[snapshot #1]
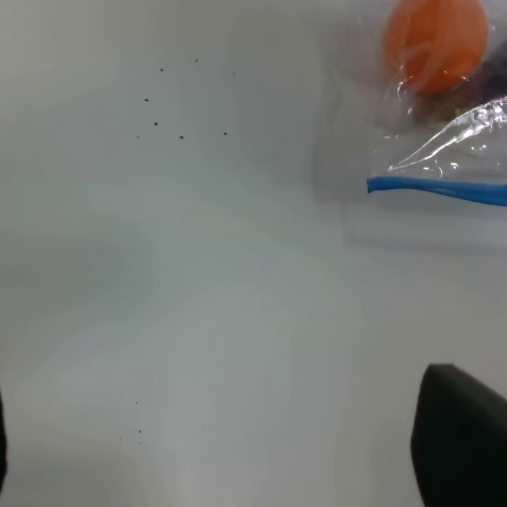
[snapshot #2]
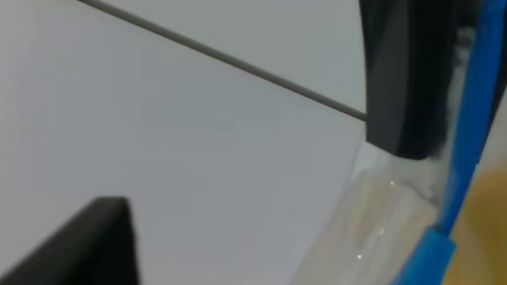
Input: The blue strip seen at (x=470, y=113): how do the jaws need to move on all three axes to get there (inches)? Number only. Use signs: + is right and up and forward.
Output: [1.1, 0.5, 1.0]
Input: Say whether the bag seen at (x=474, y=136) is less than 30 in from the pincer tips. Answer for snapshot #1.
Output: Yes
